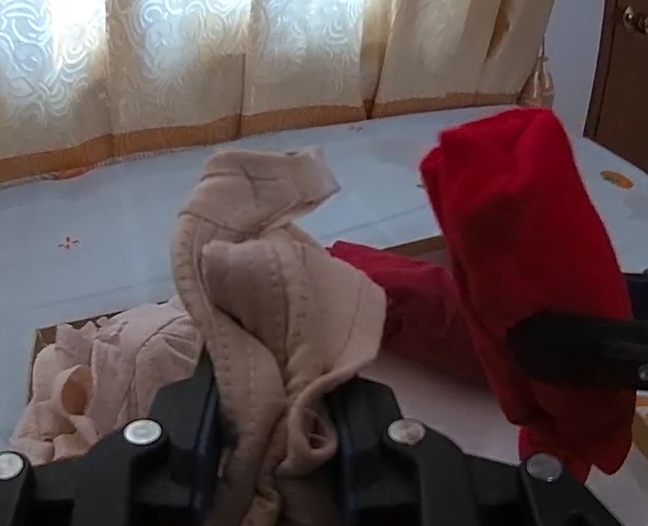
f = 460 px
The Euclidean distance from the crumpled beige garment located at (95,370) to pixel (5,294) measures 7.6in.
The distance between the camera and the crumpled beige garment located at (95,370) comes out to 7.0in.
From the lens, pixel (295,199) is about 4.8in away.
